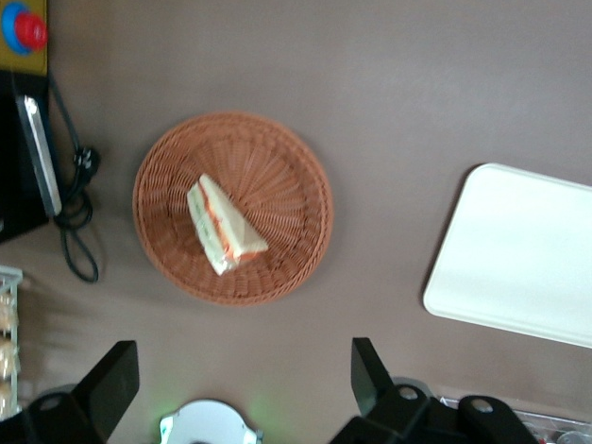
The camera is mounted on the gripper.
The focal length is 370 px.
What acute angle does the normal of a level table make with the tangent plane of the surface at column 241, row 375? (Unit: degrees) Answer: Roughly 90°
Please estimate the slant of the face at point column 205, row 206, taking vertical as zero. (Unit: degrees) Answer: Roughly 45°
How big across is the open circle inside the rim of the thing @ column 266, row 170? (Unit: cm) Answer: Roughly 27 centimetres
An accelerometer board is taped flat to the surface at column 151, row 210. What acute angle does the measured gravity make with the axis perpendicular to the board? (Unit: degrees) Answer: Roughly 61°
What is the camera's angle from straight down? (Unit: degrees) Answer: Roughly 17°
